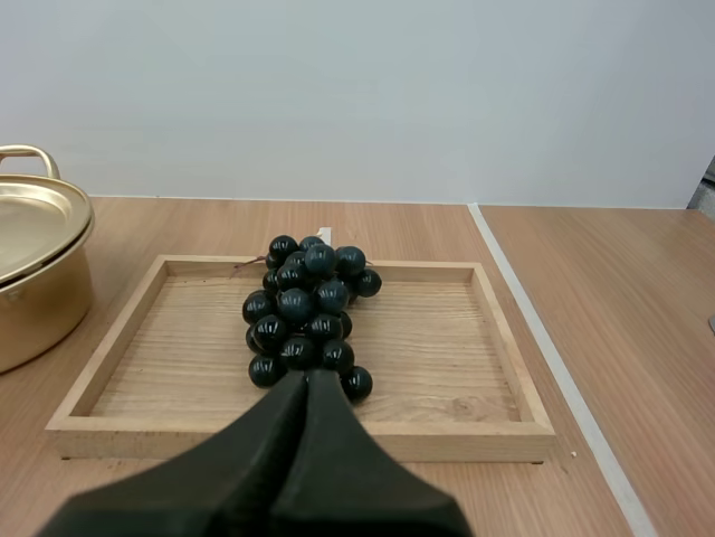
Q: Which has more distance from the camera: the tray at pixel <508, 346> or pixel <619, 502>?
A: tray at pixel <508, 346>
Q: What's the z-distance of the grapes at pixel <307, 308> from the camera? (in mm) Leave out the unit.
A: 256
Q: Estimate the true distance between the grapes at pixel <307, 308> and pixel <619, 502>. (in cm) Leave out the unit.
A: 19.5
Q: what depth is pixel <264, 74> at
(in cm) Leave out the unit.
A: 40.9
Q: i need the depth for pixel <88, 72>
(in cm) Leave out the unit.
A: 40.2
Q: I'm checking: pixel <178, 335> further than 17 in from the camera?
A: No
